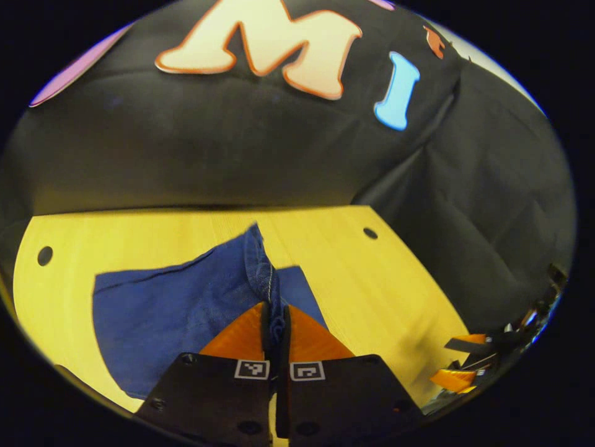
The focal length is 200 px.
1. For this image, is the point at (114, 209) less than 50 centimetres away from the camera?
Yes.
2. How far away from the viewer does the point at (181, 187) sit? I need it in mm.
Estimated at 292 millimetres.
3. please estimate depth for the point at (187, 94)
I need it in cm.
The depth is 16.8 centimetres.
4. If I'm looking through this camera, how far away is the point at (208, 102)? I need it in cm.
That's 19.4 centimetres.
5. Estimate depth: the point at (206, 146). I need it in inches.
9.9 inches or so.
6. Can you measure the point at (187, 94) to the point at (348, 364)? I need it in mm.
My estimate is 317 millimetres.
